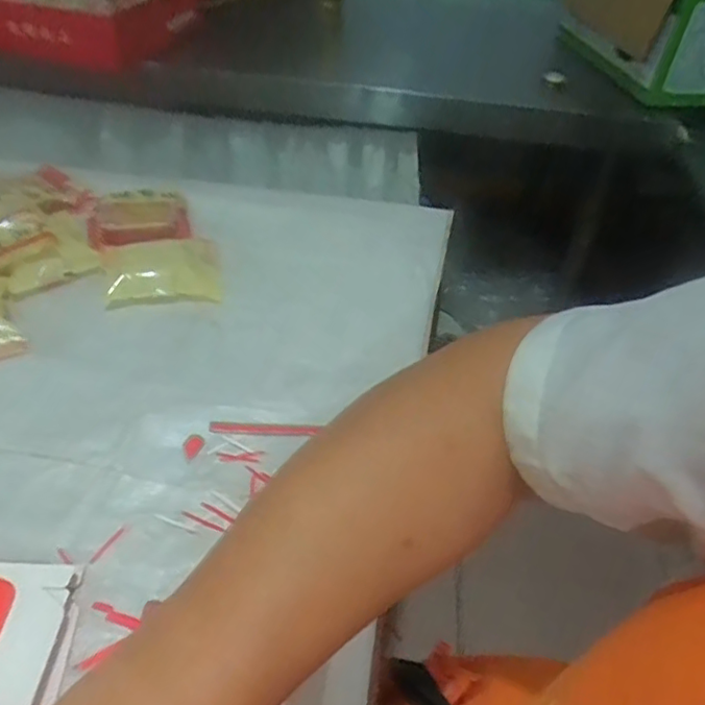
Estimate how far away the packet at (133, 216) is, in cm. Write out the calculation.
Edges: (87, 224), (187, 210)
Actual size ≈ 12.3 cm
Size in the image = √((187 - 87)² + (224 - 210)²) = 101 px
Focal length ≈ 650 px
Depth = focal length · actual size / size in the image = 650 · 12.3 / 101 = 79.2 cm
